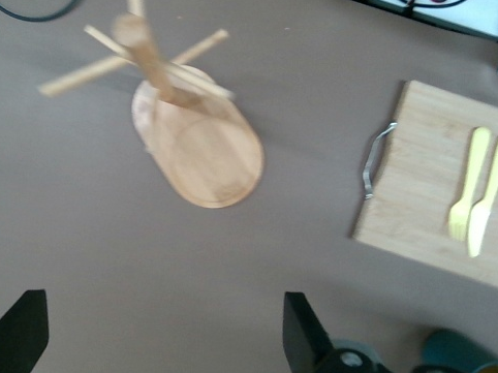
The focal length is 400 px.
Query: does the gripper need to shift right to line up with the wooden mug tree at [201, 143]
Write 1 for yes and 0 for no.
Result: 1
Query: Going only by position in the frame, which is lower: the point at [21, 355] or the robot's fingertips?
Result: the point at [21, 355]
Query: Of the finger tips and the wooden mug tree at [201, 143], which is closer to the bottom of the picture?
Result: the finger tips
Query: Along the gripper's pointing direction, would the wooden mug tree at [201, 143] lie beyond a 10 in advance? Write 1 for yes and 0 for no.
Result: 1
